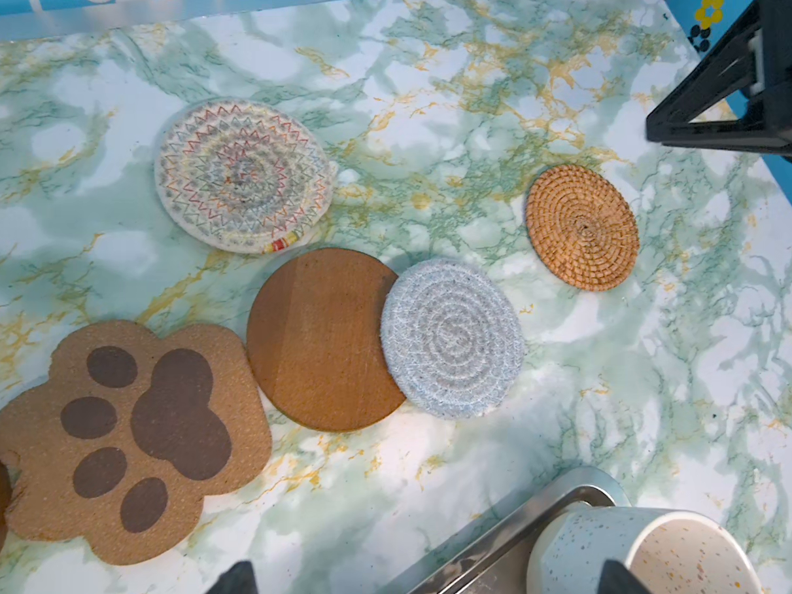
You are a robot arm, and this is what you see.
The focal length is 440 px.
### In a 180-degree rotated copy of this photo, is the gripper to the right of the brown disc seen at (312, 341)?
No

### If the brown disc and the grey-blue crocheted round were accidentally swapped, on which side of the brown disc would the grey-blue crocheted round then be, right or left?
Left

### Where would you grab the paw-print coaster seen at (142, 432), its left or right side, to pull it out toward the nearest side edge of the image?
Left

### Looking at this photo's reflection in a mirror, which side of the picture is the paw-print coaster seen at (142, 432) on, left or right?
Right

